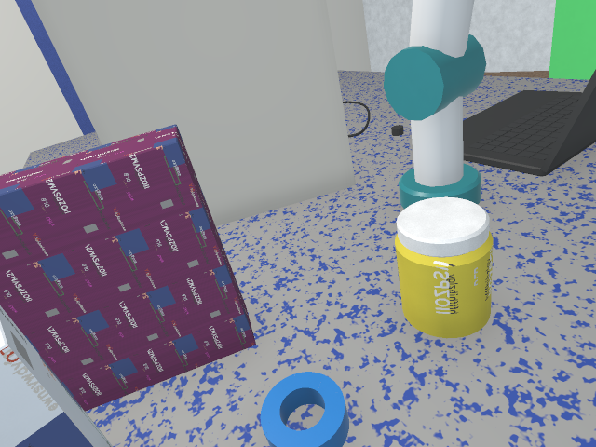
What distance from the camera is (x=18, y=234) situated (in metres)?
0.252

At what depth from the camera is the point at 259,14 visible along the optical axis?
0.460 meters

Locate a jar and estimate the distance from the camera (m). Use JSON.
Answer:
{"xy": [445, 266], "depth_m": 0.269}

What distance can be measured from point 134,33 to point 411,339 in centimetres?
44.3

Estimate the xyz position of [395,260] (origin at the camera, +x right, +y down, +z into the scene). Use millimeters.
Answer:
(104, 39, 412)

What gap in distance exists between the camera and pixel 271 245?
0.494 meters

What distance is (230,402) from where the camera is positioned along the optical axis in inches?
11.98

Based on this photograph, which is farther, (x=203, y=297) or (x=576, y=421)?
(x=203, y=297)

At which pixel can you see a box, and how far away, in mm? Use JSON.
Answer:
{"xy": [118, 267], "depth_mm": 282}

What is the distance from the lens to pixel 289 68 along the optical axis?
494 millimetres

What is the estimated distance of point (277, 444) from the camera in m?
0.247

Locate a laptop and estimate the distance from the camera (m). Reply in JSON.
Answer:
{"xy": [533, 130], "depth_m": 0.587}

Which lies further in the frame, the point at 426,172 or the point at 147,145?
the point at 426,172

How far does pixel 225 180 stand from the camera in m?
0.545

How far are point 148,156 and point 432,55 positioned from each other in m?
0.284

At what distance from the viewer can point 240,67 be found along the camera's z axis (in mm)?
482

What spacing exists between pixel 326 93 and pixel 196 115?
0.574 ft

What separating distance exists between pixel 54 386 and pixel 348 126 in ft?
2.462

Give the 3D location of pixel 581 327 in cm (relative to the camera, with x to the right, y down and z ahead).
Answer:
(21.6, 7.9, 29.3)

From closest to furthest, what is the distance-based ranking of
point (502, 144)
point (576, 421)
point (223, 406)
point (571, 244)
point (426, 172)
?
point (576, 421) → point (223, 406) → point (571, 244) → point (426, 172) → point (502, 144)
